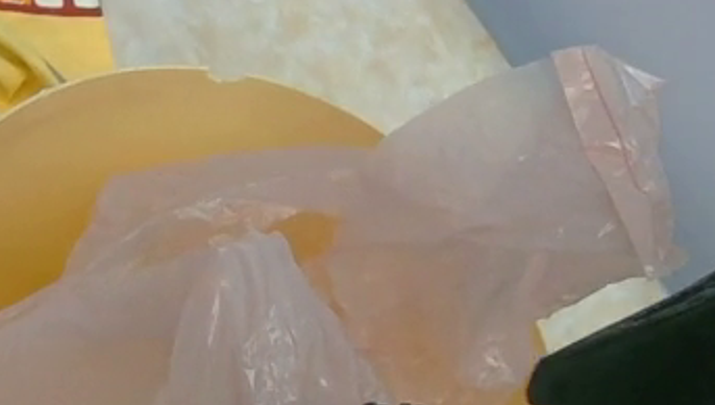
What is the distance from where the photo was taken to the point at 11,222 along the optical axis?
29.6cm

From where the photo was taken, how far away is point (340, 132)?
351 millimetres

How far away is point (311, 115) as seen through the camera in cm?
34.7

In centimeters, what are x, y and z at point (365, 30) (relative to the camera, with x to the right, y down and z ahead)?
(0.8, -13.9, 76.1)

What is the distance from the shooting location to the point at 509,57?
918 mm

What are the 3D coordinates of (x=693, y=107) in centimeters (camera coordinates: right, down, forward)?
(29.9, -8.4, 80.3)

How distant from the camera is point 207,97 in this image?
1.083 ft

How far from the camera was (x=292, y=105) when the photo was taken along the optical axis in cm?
34.3

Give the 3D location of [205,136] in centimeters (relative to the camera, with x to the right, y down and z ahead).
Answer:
(-5.6, -2.4, 34.1)

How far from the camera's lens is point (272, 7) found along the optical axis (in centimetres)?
71.7

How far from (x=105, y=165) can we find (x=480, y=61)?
1.794 feet

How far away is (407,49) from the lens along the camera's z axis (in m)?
0.776

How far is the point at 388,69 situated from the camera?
0.752 m
